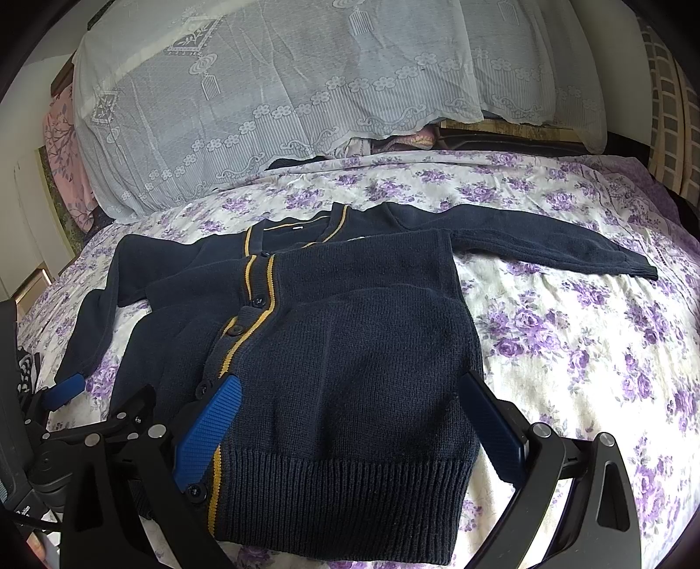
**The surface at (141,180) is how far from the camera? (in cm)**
~68.3 cm

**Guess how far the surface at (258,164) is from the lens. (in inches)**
~26.6 in

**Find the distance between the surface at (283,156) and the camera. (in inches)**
~26.0 in

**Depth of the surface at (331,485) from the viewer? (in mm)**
~107 mm

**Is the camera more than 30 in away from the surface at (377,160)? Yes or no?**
no

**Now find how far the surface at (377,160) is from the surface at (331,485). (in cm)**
~53.7 cm

